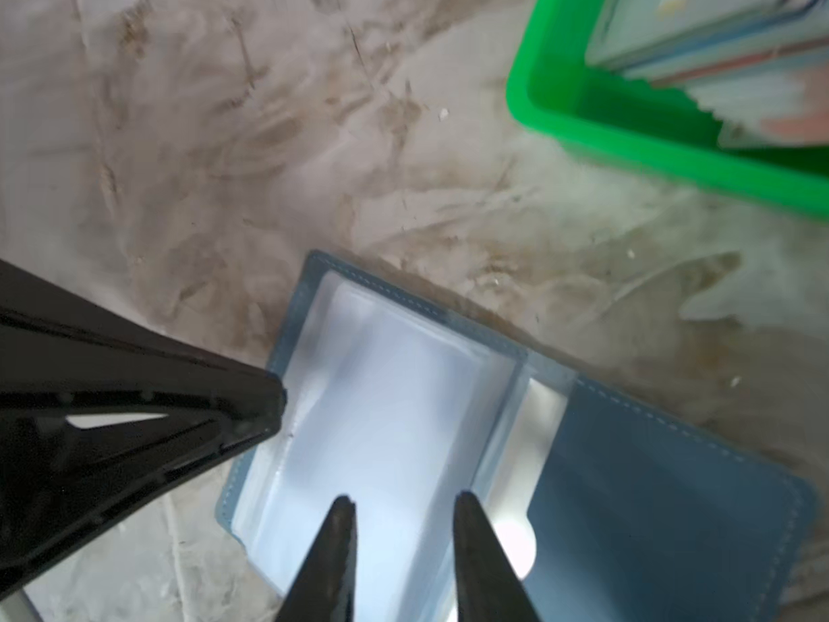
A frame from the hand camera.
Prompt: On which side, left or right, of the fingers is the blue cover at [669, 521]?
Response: Going by the photo, right.

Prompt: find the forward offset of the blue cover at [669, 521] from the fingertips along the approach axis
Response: Something like 1.3 centimetres.

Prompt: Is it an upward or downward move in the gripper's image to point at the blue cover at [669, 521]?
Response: It's down.

